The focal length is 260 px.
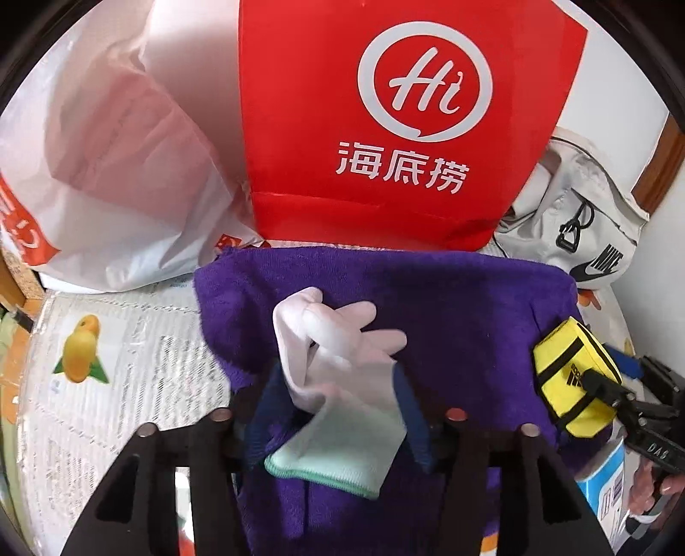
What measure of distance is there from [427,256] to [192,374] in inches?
7.73

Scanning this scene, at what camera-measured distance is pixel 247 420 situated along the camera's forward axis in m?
0.073

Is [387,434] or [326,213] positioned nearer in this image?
[387,434]

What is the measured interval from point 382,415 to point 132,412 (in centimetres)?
17.4

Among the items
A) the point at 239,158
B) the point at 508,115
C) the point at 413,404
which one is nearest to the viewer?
the point at 413,404

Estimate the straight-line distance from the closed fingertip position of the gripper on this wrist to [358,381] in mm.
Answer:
16

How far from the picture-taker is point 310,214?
0.205m

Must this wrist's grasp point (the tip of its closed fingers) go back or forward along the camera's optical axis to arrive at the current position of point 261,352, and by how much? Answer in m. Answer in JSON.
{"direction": "forward", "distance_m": 0.020}

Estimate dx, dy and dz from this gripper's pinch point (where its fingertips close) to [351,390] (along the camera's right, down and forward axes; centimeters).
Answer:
(0.7, 1.4, 0.2)

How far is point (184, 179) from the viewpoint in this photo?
145mm

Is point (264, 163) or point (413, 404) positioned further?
point (264, 163)

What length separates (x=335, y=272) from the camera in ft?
0.613

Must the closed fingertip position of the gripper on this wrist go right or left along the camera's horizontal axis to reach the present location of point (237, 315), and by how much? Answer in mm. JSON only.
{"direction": "left", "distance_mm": 59}

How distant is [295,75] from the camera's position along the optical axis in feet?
0.362

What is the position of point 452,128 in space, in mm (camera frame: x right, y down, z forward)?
(75, -110, 134)

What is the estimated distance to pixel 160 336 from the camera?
0.549 ft

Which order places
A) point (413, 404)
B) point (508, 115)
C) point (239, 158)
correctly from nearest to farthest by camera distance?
point (413, 404)
point (508, 115)
point (239, 158)

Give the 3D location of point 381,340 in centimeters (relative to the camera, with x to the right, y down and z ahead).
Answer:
(2.7, 2.7, 16.4)

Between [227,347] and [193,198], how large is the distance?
0.370ft

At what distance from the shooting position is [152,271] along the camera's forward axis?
0.520 feet

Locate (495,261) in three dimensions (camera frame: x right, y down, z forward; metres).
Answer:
(0.145, -0.033, 0.210)

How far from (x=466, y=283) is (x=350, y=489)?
18.9 cm

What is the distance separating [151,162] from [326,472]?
0.685 feet

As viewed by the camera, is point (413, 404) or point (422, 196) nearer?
point (413, 404)

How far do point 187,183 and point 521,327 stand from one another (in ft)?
1.017

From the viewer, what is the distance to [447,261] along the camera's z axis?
20.0 cm

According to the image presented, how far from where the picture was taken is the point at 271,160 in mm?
164
